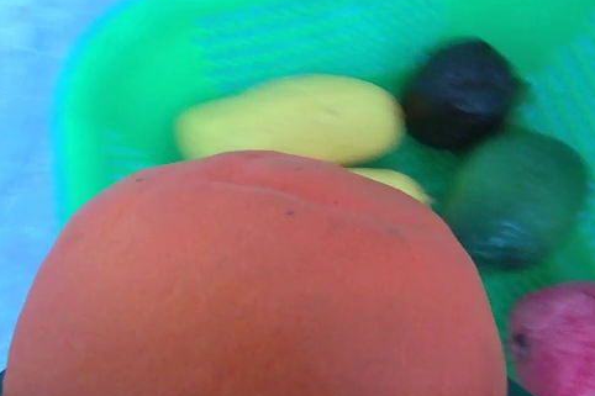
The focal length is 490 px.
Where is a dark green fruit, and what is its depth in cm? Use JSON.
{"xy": [512, 204], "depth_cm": 21.5}
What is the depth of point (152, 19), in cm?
23.6
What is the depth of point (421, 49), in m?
0.276
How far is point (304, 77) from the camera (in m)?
0.263
